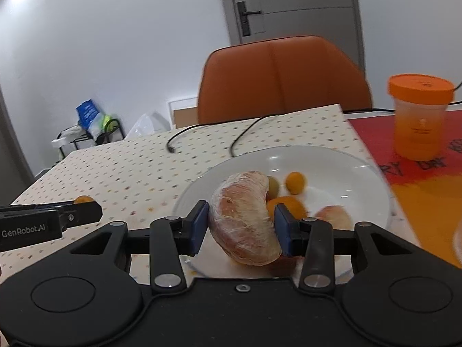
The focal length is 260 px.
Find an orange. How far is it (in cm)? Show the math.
Location: (295, 181)
Opposite edges: (285, 183), (306, 183)
Size in the image = 306 - 285 = 21 px
Physical size ≈ 2.4 cm
Distance = focal length * physical size / size in the image = 260 * 2.4 / 21 = 29.7 cm
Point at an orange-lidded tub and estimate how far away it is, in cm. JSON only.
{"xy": [422, 98], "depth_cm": 25.8}
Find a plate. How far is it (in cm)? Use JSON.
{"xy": [339, 178], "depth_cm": 27.2}
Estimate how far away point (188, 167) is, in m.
0.408
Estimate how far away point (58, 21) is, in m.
1.581
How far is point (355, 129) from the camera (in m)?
0.430
